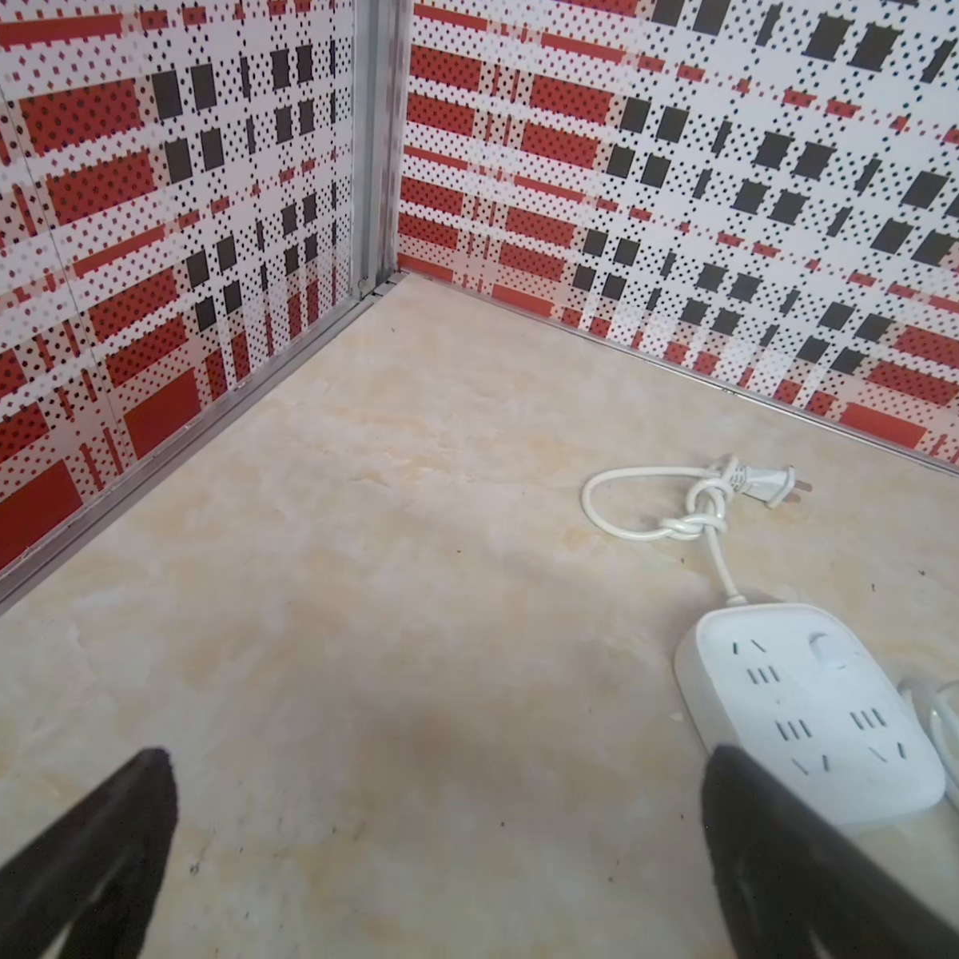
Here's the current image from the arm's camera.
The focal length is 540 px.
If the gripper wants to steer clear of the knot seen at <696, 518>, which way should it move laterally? Left
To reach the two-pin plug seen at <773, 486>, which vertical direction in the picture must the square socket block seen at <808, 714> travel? Up
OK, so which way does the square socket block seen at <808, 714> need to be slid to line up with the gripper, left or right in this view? Left
